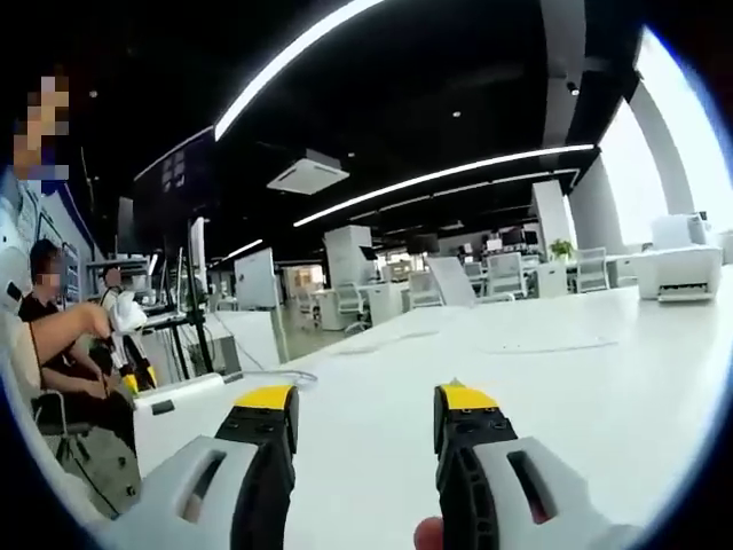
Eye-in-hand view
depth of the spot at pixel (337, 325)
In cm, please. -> roughly 419.1 centimeters
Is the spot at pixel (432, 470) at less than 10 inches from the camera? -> yes
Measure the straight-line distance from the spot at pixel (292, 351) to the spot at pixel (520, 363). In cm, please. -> roughly 322.9 centimeters
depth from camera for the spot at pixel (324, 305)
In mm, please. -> roughly 4293 millimeters
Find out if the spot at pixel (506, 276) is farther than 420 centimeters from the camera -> no
